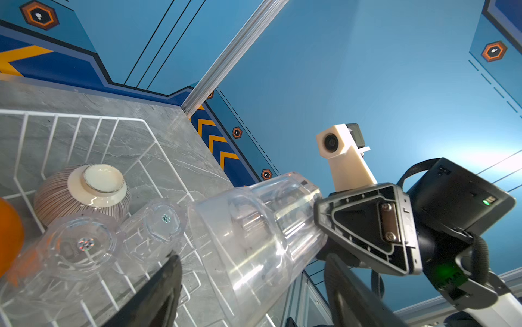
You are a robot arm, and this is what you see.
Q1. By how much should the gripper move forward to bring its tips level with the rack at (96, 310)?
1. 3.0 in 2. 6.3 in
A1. 1

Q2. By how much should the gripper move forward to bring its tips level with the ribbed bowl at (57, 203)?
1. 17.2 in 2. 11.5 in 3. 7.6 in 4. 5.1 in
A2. 4

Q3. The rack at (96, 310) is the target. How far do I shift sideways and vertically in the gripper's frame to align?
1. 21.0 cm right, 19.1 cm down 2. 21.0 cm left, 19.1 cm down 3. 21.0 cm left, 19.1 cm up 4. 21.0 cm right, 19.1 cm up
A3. 2

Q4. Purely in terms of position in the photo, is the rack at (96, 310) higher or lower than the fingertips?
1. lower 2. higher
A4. 1

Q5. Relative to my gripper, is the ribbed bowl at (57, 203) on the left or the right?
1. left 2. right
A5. 1

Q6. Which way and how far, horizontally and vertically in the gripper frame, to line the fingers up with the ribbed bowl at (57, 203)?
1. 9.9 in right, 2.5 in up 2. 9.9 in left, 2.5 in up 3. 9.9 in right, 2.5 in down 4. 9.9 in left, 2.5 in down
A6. 4

